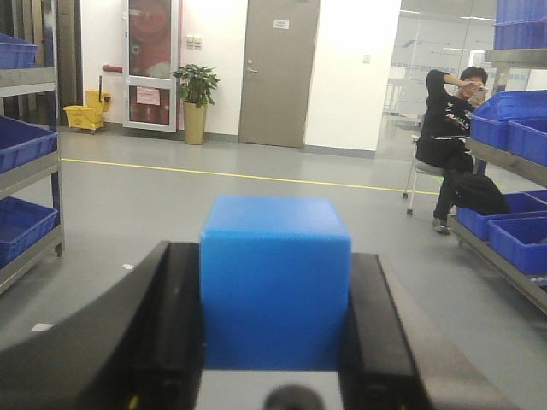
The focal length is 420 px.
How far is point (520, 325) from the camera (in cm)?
203.6
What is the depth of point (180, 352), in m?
0.080
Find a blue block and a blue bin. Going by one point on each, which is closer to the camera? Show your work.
Blue block: pixel (276, 254), depth ~ 9.0 cm
Blue bin: pixel (515, 238), depth ~ 211.0 cm
Depths: 9.0 < 211.0
Closer to the camera: blue block
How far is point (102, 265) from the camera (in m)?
2.221
